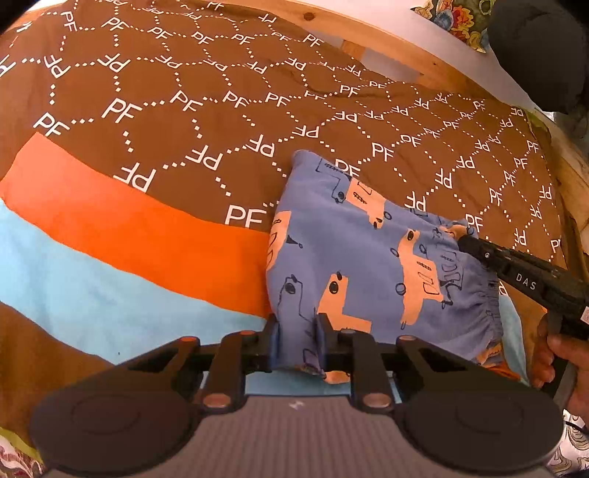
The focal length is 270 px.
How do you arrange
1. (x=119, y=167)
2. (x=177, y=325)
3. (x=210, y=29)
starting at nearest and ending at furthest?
1. (x=177, y=325)
2. (x=119, y=167)
3. (x=210, y=29)

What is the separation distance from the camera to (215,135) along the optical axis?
24.9cm

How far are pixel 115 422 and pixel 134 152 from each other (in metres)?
0.217

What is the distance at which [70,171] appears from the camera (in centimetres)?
14.8

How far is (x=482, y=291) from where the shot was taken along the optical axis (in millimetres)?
202

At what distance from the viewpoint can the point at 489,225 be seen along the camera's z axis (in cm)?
31.9

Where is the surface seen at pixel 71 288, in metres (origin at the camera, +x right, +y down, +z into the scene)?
(-0.137, 0.020, 0.124)

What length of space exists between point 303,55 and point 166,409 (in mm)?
488

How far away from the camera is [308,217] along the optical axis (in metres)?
0.203

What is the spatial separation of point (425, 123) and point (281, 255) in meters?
0.382

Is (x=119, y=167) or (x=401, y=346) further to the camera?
(x=119, y=167)

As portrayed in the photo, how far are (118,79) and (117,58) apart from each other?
1.37 inches

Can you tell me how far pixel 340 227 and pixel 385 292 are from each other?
0.059 meters

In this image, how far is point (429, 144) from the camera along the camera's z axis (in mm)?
346

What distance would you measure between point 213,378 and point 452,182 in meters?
0.380

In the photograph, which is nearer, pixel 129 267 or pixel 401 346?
pixel 401 346

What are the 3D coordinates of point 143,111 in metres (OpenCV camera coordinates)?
(-0.145, -0.135, 0.200)

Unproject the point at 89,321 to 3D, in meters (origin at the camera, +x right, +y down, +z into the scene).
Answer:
(-0.122, 0.038, 0.123)

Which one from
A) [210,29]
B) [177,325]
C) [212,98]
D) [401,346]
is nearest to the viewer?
[401,346]

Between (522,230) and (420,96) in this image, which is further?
(420,96)

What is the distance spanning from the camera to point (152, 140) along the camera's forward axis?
8.03 inches

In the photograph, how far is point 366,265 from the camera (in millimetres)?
193

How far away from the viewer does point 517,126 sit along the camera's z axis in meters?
0.372
